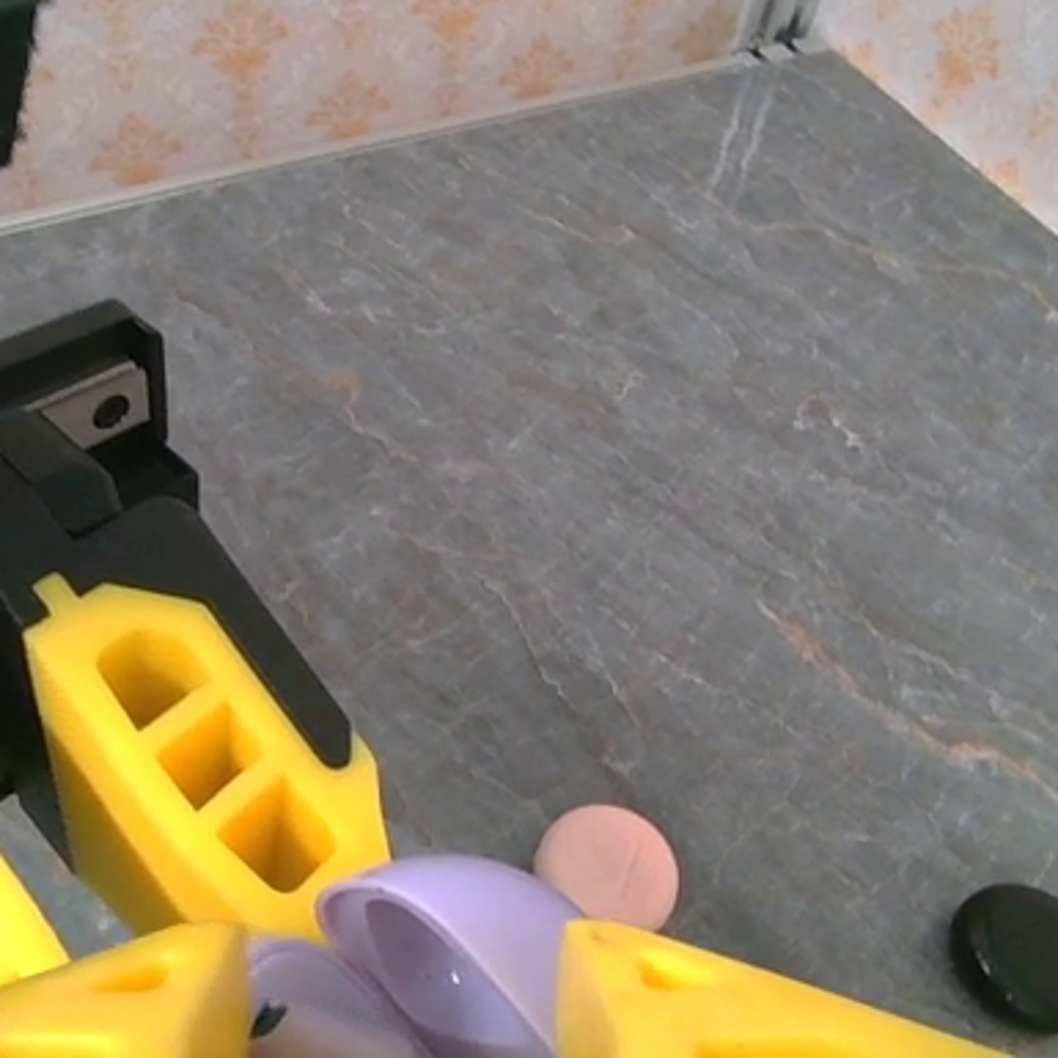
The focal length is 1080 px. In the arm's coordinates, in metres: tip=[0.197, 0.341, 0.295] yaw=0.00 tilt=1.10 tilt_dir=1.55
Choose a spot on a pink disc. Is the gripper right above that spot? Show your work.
Pink disc: at (605, 869)
Going straight down, the gripper lands at: (400, 1005)
Offset right in the picture ≈ 0.080 m
Offset up in the picture ≈ 0.108 m
Picture right, in the arm's axes = (cos(yaw), sin(yaw)) = (cos(0.00), sin(0.00)) = (1.000, 0.000)
Picture up, in the arm's axes = (-sin(yaw), cos(yaw)) = (0.000, 1.000)
Move = offset right × picture right + offset up × picture up = 0.080 × (1.000, 0.000) + 0.108 × (0.000, 1.000) = (0.080, 0.108) m
Goal = tip + move = (0.197, 0.341) + (0.080, 0.108) = (0.277, 0.449) m
Length of the move = √(0.080² + 0.108²) = 0.134 m
Lined up (within 0.02 m)? 0.134 ≥ 0.02, so no
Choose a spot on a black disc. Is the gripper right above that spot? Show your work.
Black disc: at (1031, 957)
Going straight down, the gripper lands at: (400, 1005)
Offset right in the picture ≈ 0.221 m
Offset up in the picture ≈ 0.080 m
Picture right, in the arm's axes = (cos(yaw), sin(yaw)) = (cos(0.00), sin(0.00)) = (1.000, 0.000)
Picture up, in the arm's axes = (-sin(yaw), cos(yaw)) = (0.000, 1.000)
Move = offset right × picture right + offset up × picture up = 0.221 × (1.000, 0.000) + 0.080 × (0.000, 1.000) = (0.221, 0.080) m
Goal = tip + move = (0.197, 0.341) + (0.221, 0.080) = (0.418, 0.421) m
Length of the move = √(0.221² + 0.080²) = 0.235 m
Lined up (within 0.02 m)? 0.235 ≥ 0.02, so no
